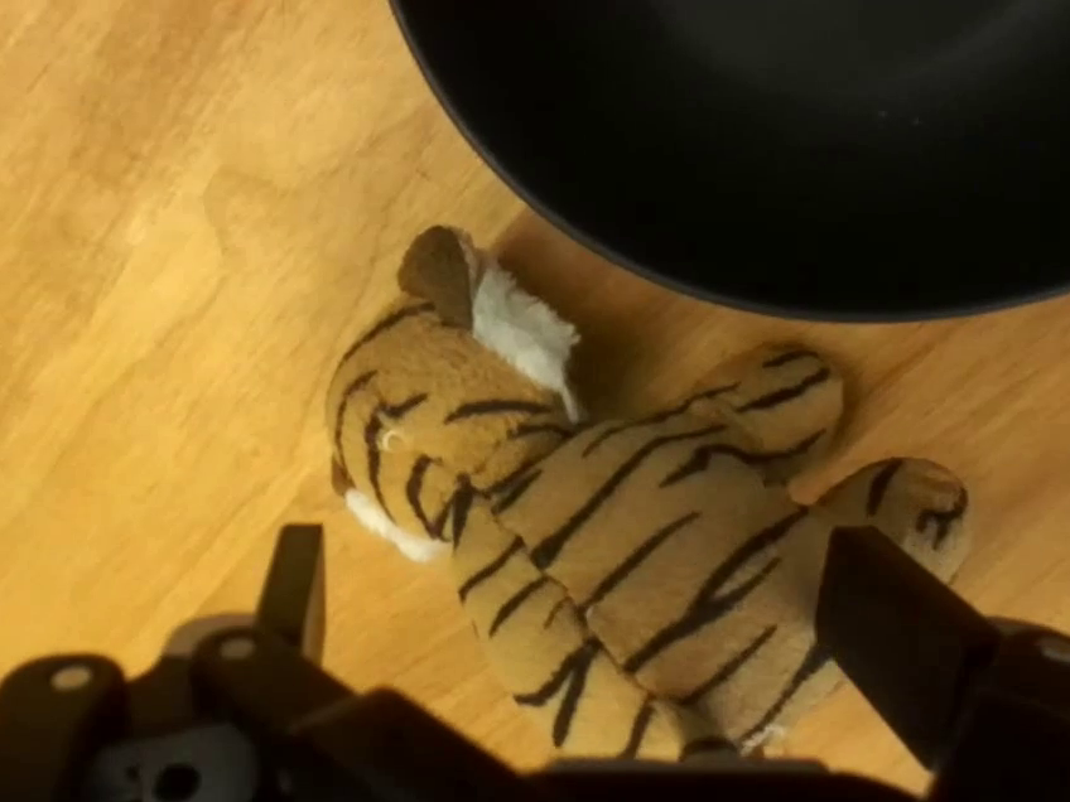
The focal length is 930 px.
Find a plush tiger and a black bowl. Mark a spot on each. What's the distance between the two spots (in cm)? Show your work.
Plush tiger: at (626, 537), depth ≈ 16.5 cm
Black bowl: at (833, 159), depth ≈ 19.3 cm
Gap across the image ≈ 9.2 cm
Depth gap = 19.3 - 16.5 = 2.8 cm
Straight-line distance = sqrt(gap across the image^2 + depth gap^2) = sqrt(9.2^2 + 2.8^2) = 9.6 cm
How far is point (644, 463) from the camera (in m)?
0.172
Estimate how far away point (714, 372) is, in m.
0.208
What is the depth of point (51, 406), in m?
0.279
